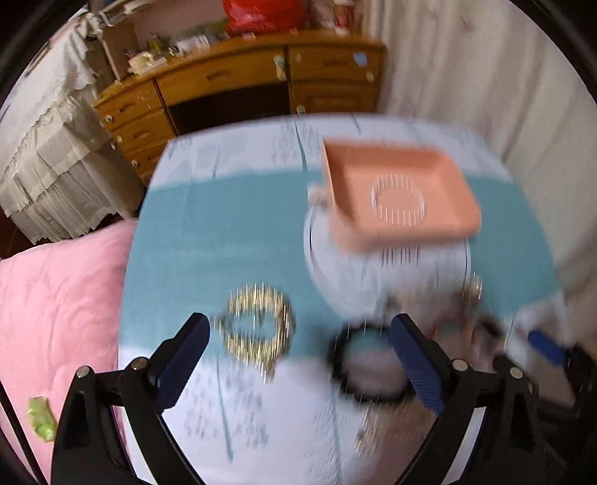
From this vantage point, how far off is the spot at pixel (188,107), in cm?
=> 69.6 centimetres, roughly.
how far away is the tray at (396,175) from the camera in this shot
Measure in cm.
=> That's 27.4 centimetres.
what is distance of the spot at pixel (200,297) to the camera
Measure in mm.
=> It's roughly 217 millimetres from the lens.
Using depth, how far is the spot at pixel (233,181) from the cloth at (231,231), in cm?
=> About 7.9 centimetres apart.
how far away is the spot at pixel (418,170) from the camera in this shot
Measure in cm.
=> It's 26.8 centimetres away.
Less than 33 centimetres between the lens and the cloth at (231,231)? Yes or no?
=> Yes.
